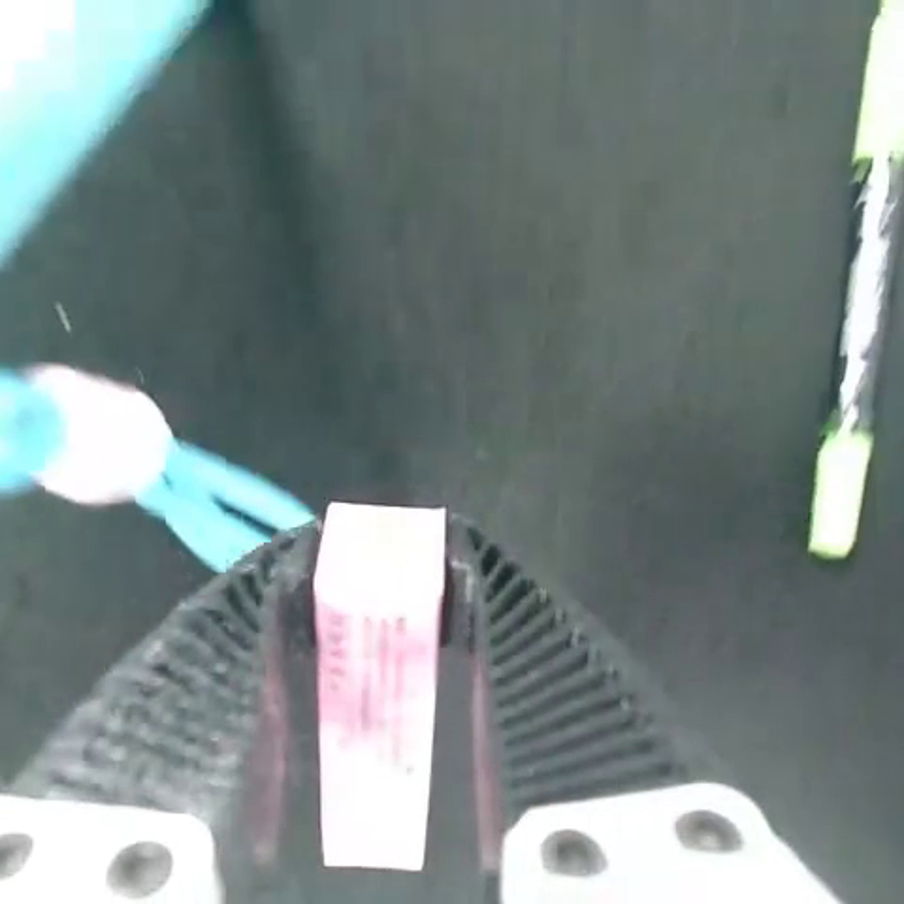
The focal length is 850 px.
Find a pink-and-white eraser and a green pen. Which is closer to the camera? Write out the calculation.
Pink-and-white eraser: at (381, 663), depth ≈ 11.9 cm
Green pen: at (863, 321), depth ≈ 21.7 cm
Compare the depths: 11.9 < 21.7
Closer to the camera: pink-and-white eraser
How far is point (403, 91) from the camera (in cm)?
22.8
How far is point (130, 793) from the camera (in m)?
0.080
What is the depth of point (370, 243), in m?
0.224
